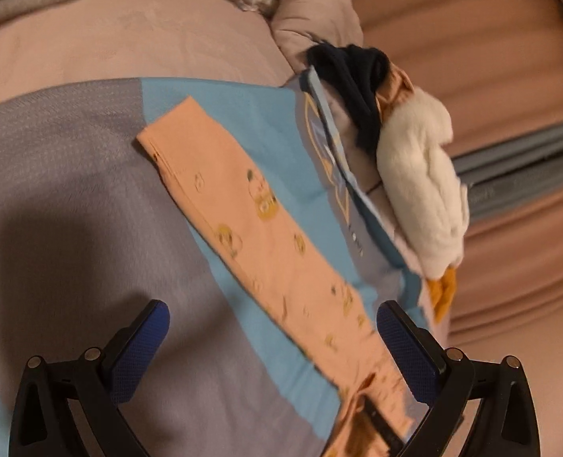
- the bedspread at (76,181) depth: 9 cm
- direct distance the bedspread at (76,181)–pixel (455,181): 56 cm
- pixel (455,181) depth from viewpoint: 40 cm
